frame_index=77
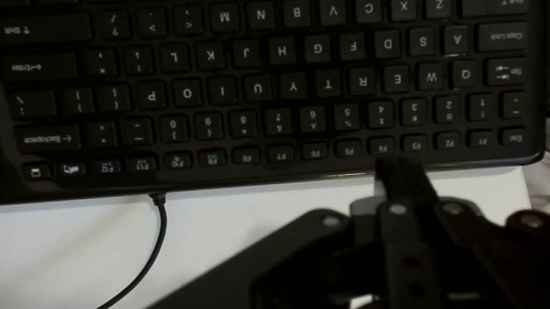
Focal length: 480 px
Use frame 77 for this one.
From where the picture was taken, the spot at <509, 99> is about 10 in away.
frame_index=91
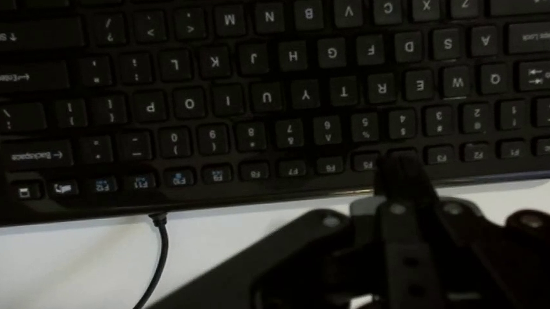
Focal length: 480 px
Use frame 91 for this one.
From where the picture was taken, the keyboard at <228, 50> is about 9 in away.
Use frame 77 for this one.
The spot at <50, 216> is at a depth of 12 in.
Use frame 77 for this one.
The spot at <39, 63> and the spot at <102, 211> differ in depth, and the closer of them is the spot at <39, 63>.
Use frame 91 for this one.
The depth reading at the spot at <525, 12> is 9 in.
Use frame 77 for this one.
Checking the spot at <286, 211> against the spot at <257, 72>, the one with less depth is the spot at <257, 72>.
